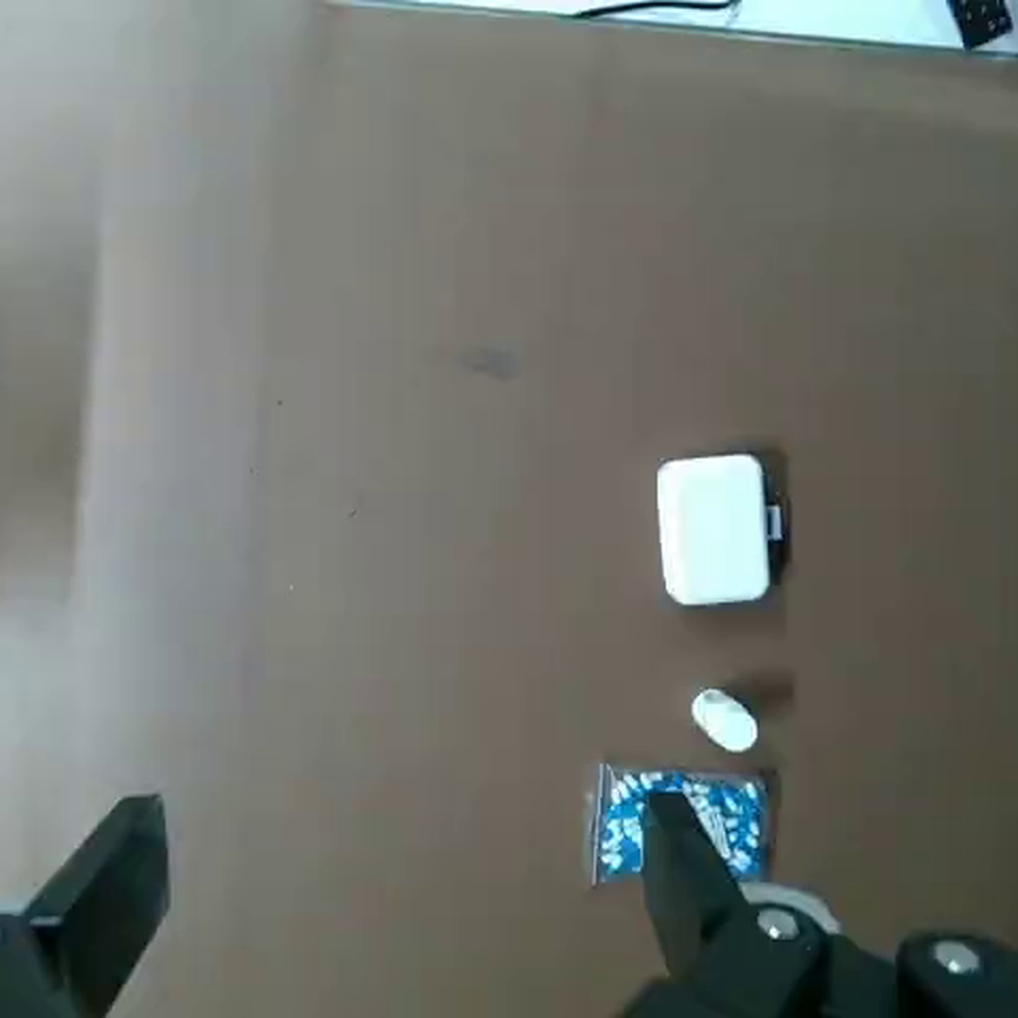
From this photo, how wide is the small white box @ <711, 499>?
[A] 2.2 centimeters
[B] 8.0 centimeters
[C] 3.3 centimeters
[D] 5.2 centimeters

B

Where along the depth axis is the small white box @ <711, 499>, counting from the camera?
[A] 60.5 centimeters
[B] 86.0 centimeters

A

